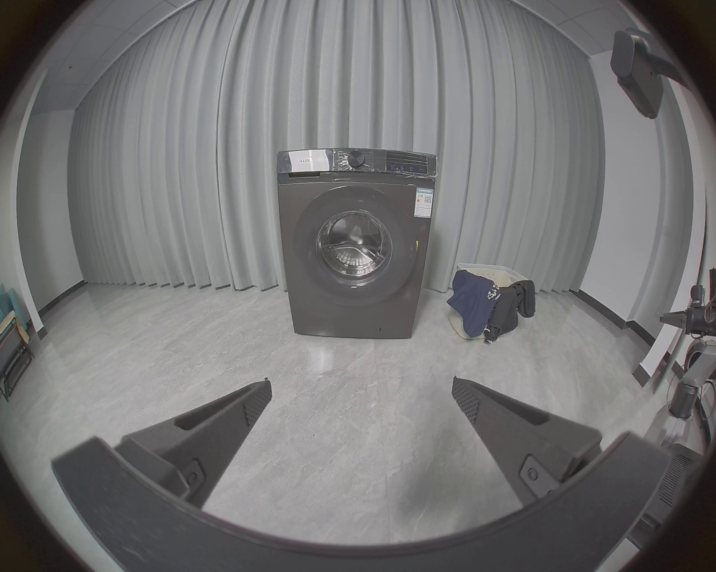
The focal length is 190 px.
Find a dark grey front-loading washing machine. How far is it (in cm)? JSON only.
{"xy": [356, 209], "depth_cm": 69.4}
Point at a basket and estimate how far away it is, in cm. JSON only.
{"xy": [503, 277], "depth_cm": 101.5}
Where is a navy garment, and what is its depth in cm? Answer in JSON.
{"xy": [476, 295], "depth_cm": 80.0}
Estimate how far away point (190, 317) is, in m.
1.024
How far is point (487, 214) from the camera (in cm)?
123.6
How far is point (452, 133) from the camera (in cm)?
98.6
